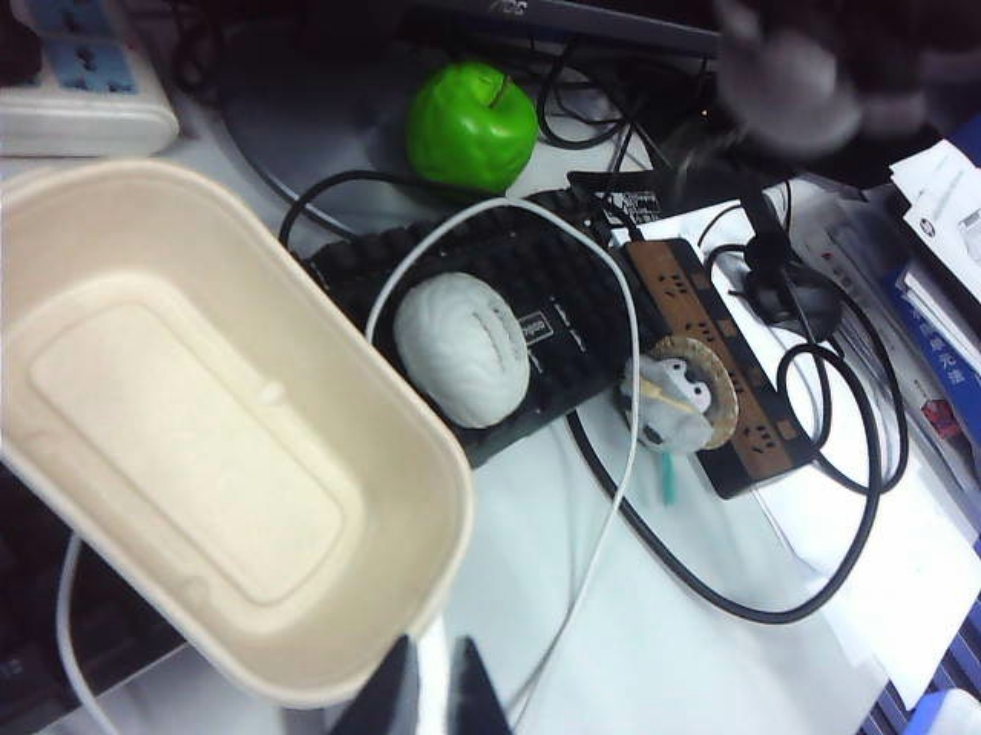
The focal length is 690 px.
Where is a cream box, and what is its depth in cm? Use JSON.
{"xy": [232, 415], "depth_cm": 26.7}
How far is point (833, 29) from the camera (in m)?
0.185
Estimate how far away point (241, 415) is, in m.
0.269
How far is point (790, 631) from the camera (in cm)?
43.9
